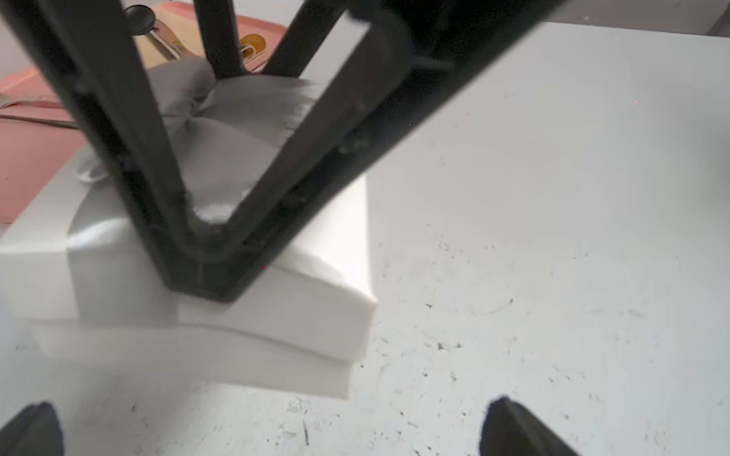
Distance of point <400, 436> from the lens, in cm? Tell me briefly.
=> Point <400, 436> is at a depth of 25.3 centimetres.
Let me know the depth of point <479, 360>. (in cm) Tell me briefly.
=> Measured from the camera, point <479, 360> is 28.2 centimetres away.
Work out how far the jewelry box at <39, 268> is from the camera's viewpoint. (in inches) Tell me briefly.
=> The depth of the jewelry box at <39, 268> is 3.2 inches.
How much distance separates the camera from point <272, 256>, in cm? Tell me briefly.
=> From the viewpoint of this photo, point <272, 256> is 7.8 centimetres away.
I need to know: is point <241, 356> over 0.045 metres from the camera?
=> yes
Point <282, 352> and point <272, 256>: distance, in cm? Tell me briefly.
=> Measured in 3D, the distance from point <282, 352> to point <272, 256> is 2.9 centimetres.
